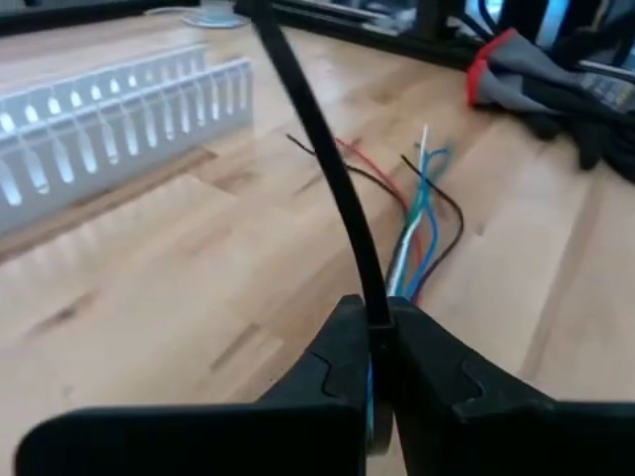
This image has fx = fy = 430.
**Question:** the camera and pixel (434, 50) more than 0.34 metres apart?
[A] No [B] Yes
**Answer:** B

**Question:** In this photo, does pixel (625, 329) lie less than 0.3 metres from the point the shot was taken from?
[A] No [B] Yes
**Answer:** B

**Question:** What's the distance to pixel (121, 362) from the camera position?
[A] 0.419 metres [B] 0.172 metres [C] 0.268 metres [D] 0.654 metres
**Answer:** B

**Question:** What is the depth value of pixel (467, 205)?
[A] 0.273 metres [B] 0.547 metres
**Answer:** A

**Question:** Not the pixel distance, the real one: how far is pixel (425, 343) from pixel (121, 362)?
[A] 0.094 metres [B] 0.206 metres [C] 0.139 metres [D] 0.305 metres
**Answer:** C

